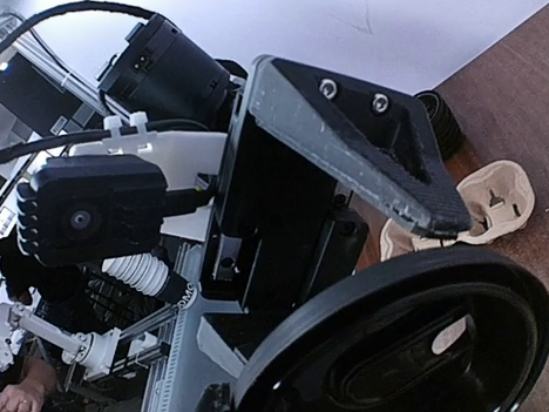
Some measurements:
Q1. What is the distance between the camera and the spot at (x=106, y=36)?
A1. about 69.1 cm

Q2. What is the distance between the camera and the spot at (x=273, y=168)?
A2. about 15.0 cm

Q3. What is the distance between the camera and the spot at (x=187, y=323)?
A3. about 86.4 cm

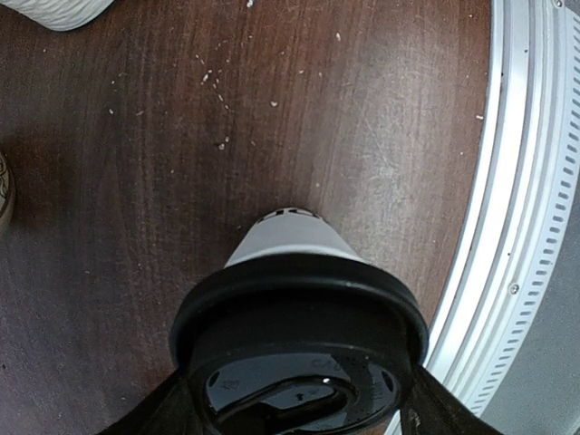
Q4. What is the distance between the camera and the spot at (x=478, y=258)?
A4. about 22.2 cm

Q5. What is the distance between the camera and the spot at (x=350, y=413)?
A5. about 8.5 cm

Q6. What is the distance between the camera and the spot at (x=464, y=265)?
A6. about 22.4 cm

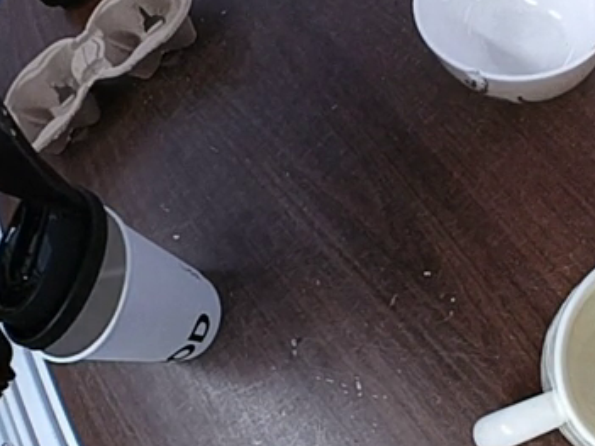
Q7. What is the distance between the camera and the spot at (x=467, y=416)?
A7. about 28.9 cm

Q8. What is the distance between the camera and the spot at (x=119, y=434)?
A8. about 37.5 cm

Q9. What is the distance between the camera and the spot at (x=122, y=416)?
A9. about 37.9 cm

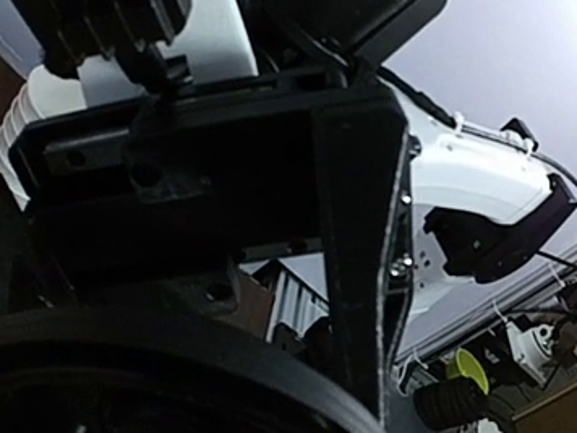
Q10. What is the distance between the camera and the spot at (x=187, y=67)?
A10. about 16.9 cm

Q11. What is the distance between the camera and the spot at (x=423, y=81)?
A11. about 69.2 cm

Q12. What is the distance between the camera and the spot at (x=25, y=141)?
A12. about 14.8 cm

